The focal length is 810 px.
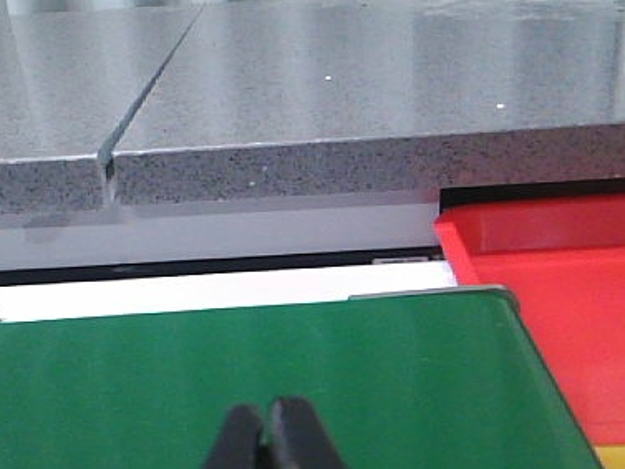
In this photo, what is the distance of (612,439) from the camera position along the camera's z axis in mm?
348

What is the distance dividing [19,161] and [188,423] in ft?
0.922

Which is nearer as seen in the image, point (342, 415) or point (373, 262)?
point (342, 415)

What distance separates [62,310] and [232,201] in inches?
5.33

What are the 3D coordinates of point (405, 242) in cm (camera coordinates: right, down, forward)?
(6.4, 0.6, 57.2)

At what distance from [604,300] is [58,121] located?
0.393 meters

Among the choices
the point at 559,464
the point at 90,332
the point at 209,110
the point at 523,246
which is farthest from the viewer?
the point at 209,110

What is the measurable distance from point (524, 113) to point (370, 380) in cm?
28.4

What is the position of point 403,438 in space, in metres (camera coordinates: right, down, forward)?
(0.033, 0.074, 0.297)

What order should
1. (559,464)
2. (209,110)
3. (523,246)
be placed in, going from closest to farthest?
(559,464) → (523,246) → (209,110)

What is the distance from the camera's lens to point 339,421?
1.009 ft

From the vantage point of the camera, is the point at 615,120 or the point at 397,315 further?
the point at 615,120

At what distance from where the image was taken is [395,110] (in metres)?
0.575

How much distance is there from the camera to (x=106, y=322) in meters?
0.378

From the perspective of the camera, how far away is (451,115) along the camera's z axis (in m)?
0.560

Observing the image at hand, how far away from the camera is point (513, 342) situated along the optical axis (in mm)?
351

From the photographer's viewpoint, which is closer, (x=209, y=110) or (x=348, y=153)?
(x=348, y=153)

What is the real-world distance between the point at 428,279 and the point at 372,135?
103 mm

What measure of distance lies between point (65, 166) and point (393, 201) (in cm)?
21.8

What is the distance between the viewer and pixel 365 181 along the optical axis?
1.766 feet

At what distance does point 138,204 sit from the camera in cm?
54.1

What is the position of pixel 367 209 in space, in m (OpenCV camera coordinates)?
(0.037, -0.017, 0.557)

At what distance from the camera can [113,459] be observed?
0.960 ft
